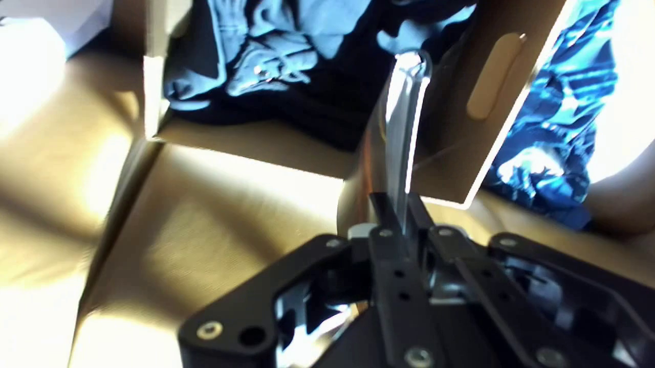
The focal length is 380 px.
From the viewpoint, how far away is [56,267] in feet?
1.08

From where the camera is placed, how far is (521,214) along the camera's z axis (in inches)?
32.87

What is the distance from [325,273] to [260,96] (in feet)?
1.49

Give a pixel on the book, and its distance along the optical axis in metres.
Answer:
(404, 117), 0.148 metres

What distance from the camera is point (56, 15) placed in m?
0.47

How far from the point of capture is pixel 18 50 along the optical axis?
41.2 cm

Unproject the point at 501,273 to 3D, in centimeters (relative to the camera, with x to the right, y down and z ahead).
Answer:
(4.5, 2.4, 10.0)

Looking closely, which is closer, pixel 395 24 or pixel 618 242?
pixel 395 24

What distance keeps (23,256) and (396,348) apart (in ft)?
1.22

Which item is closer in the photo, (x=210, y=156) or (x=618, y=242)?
(x=210, y=156)

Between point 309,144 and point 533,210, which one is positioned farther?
point 533,210

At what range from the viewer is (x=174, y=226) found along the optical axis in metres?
0.41

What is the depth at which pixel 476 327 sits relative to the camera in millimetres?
89

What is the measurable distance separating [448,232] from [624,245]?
3.474 feet

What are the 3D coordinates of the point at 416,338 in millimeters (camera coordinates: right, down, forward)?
(17, 30, 74)

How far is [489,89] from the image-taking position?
46.7 cm

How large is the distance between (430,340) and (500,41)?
464 millimetres

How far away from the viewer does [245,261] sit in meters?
0.42
